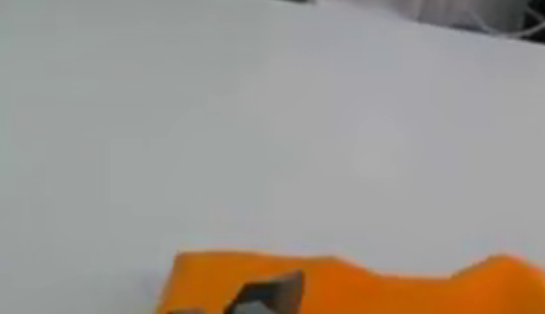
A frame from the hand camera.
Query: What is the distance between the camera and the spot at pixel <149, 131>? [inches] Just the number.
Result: 16.9
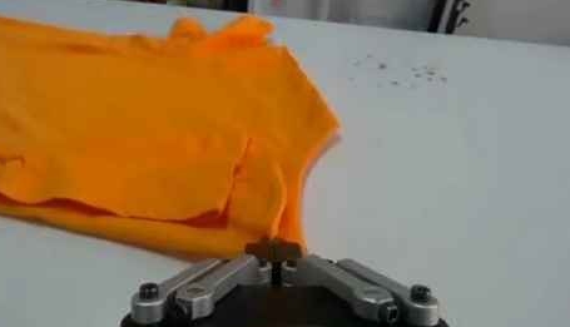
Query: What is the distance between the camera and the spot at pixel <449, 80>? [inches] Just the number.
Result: 19.1
